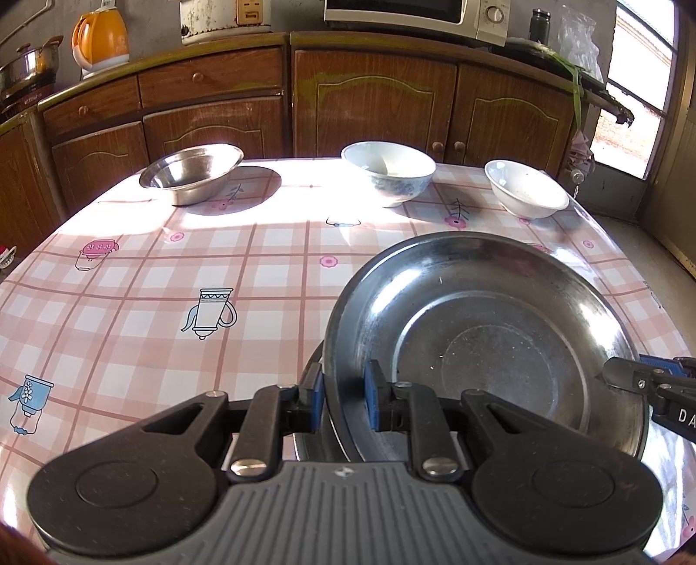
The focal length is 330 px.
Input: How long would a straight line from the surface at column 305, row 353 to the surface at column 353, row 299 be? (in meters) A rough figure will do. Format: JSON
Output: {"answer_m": 0.11}
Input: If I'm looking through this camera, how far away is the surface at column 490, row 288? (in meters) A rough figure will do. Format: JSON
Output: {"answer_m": 0.21}
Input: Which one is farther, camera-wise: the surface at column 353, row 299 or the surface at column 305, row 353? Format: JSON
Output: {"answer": "surface at column 305, row 353"}
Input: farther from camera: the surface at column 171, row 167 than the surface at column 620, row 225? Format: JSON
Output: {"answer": false}
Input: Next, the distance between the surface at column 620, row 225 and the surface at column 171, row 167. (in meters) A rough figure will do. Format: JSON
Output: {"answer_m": 2.32}
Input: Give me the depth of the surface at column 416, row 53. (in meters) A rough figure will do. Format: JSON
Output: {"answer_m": 0.56}
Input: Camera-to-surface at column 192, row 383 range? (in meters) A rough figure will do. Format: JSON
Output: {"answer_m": 0.24}
